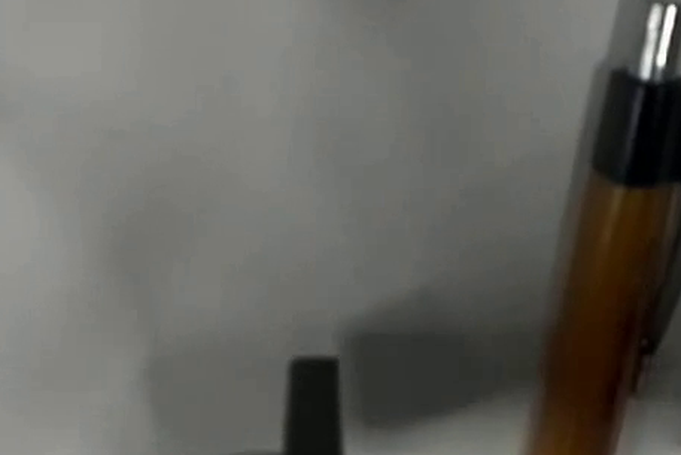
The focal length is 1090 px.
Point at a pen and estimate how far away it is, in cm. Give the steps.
Pixel: (598, 333)
Edge pixels: (554, 315), (662, 337)
Size in pixels = √((662 − 554)² + (337 − 315)²) = 110 px
Physical size ≈ 1.8 cm
Depth = focal length × physical size / size in pixels = 1090 × 1.8 / 110 = 17.8 cm
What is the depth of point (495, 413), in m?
0.178
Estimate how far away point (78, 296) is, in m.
0.170
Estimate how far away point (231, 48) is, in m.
0.153
